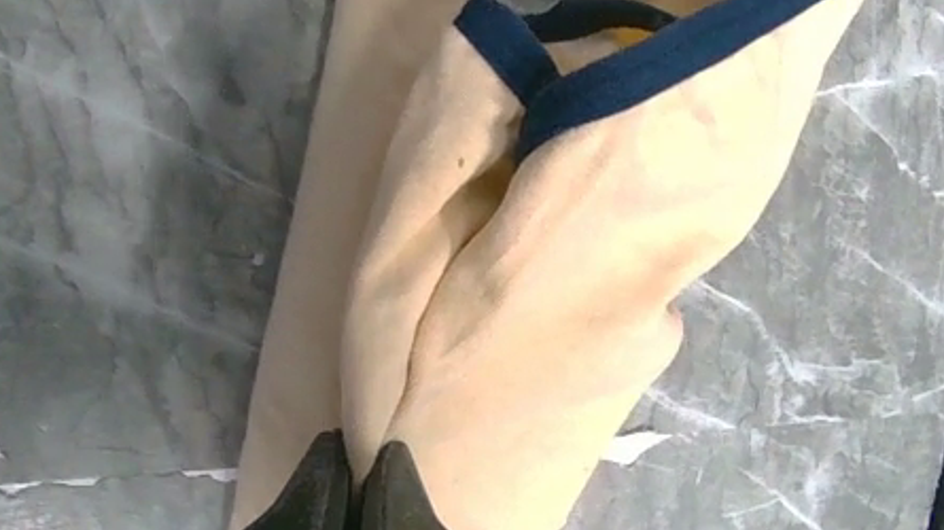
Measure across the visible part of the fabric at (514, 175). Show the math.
True size ≈ 7.5 cm
Edge pixels: (313, 128), (747, 230)
Apparent size = √((747 - 313)² + (230 - 128)²) = 446 px
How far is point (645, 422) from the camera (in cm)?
22.1
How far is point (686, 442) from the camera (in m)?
0.227
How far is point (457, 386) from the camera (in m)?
0.139
